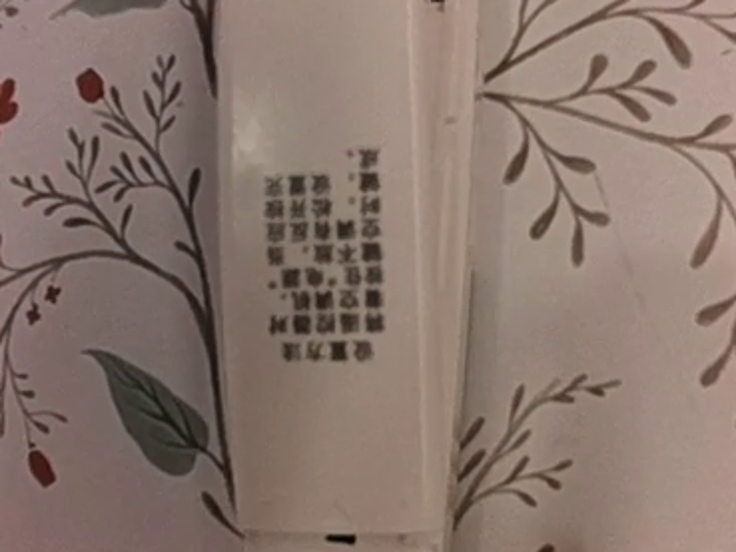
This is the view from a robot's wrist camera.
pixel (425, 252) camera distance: 3.6 inches
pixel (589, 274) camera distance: 4.4 inches
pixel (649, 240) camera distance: 4.4 inches
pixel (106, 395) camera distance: 5.0 inches
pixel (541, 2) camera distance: 4.8 inches
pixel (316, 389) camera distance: 3.7 inches
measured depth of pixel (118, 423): 4.9 inches
